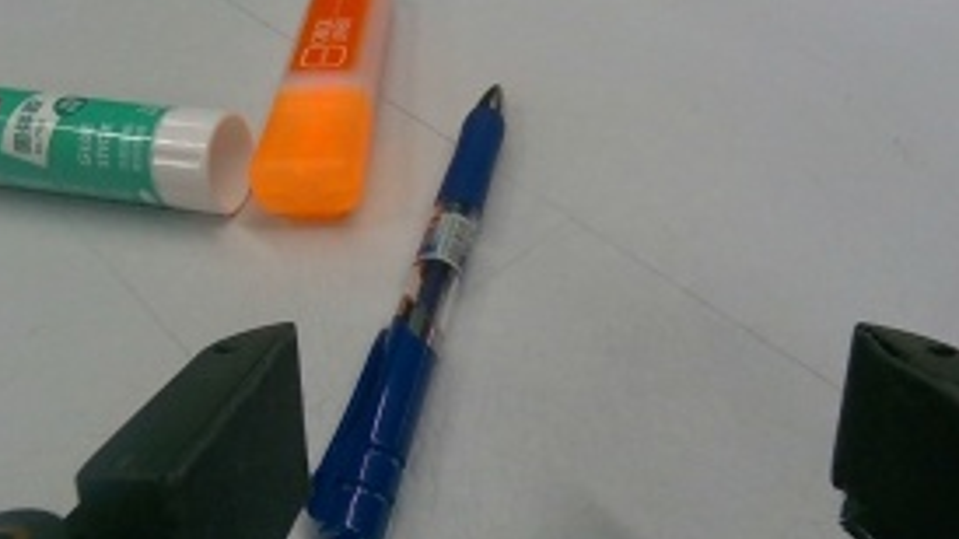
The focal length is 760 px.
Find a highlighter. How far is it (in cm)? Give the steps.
Location: (327, 85)
Opposite edges: (280, 84), (377, 100)
Size in pixels = √((377 − 280)² + (100 − 84)²) = 98 px
Physical size ≈ 2.6 cm
Distance = focal length × physical size ÷ size in pixels = 760 × 2.6 ÷ 98 = 20.2 cm
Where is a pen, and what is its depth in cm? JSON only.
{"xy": [418, 330], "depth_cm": 16.1}
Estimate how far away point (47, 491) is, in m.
0.15
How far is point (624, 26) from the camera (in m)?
0.25
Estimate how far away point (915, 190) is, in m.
0.20
